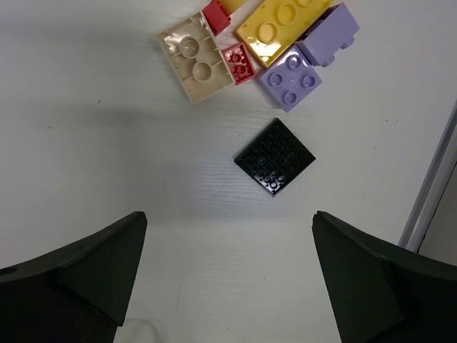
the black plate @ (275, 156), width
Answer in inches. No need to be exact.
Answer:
Roughly 2 in
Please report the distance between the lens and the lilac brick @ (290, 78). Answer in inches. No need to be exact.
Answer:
Roughly 7 in
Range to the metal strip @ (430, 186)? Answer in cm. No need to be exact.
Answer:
Roughly 26 cm
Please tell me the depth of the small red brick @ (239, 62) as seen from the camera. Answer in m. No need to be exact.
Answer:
Roughly 0.19 m
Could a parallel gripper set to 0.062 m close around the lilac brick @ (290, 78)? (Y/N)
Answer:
Y
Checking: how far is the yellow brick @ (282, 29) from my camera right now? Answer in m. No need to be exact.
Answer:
Roughly 0.18 m
